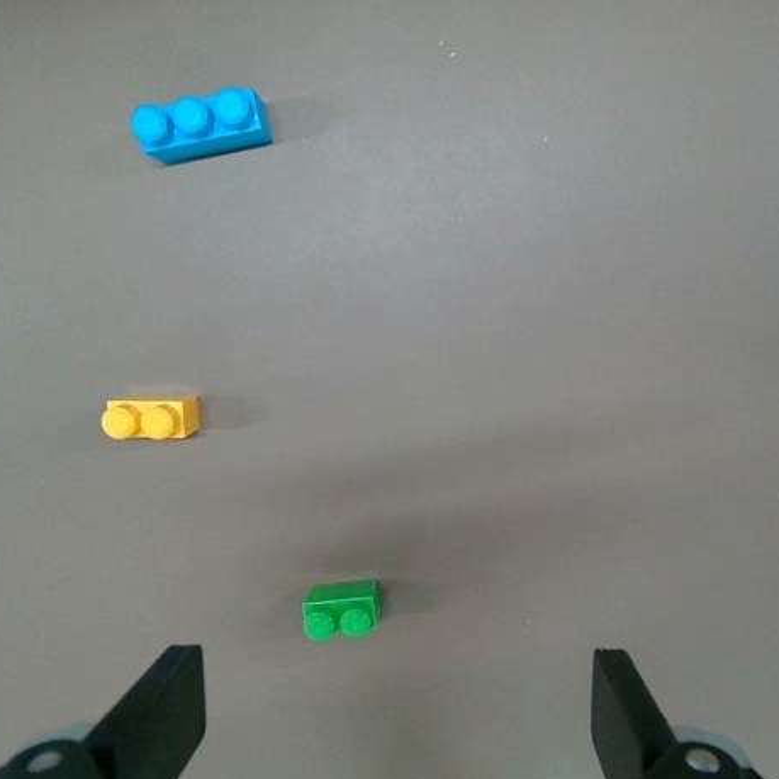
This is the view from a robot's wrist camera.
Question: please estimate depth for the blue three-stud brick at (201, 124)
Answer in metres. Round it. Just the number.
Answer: 0.49

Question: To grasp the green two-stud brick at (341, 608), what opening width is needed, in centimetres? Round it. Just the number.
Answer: 7

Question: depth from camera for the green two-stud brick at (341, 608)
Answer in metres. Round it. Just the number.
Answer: 0.57

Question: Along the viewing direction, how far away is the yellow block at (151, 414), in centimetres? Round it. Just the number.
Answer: 53

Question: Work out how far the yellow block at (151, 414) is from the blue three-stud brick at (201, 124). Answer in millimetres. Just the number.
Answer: 228

